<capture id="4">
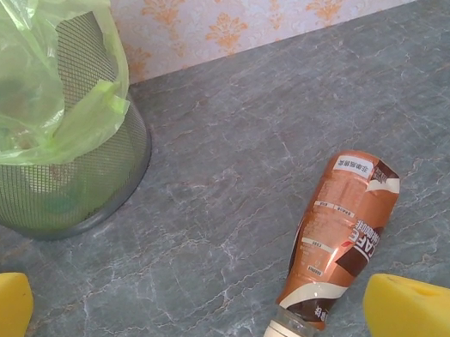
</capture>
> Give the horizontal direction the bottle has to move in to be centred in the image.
left
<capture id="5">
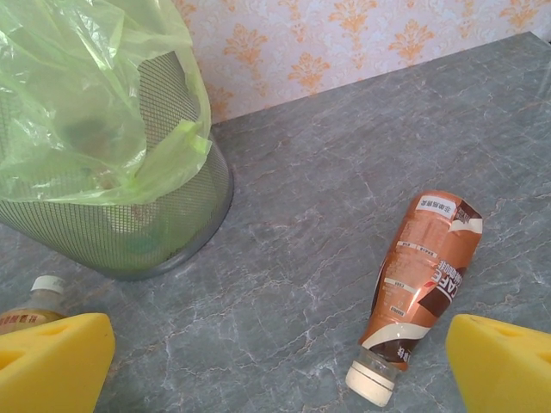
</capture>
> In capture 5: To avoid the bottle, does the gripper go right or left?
left
